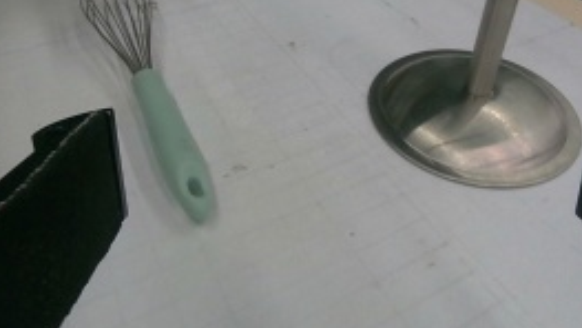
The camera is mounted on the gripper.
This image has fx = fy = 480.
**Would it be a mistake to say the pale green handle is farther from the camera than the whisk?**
yes

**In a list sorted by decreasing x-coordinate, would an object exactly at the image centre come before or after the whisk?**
before

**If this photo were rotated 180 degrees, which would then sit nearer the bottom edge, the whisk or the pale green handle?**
the whisk

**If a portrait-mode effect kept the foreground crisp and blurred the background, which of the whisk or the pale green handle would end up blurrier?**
the whisk

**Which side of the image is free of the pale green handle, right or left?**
right

